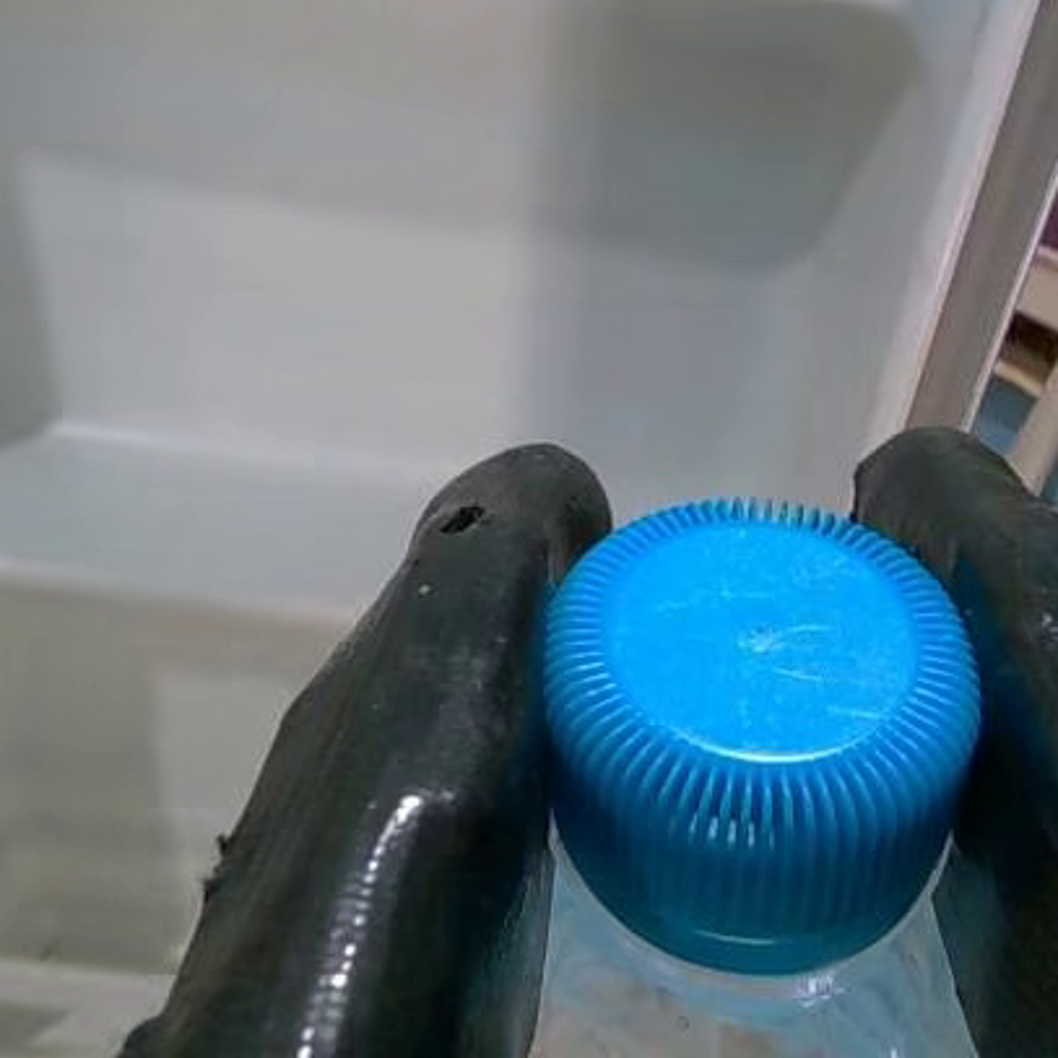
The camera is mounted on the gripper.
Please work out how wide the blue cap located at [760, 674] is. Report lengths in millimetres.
27 mm
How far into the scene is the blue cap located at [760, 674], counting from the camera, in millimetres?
69 mm
